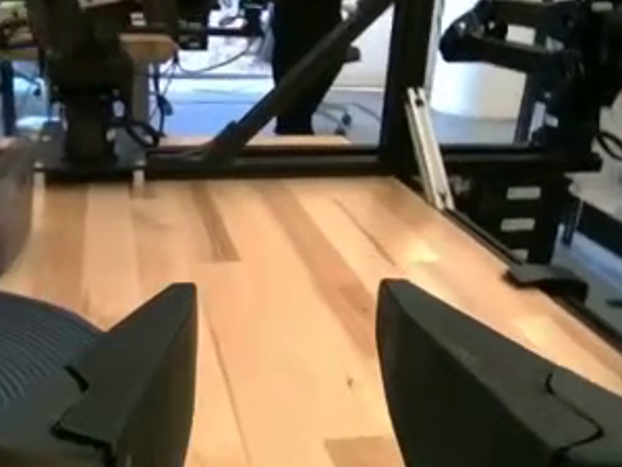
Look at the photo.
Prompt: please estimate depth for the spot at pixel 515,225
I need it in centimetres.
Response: Approx. 92.6cm.

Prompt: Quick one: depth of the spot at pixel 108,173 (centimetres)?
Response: Approx. 72.9cm.

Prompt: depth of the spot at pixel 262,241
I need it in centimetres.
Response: Approx. 62.1cm.

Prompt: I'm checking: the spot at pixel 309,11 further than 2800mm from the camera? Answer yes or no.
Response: No.

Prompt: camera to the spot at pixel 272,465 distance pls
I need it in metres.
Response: Approx. 0.353m.

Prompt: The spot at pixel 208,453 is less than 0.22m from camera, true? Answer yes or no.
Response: No.

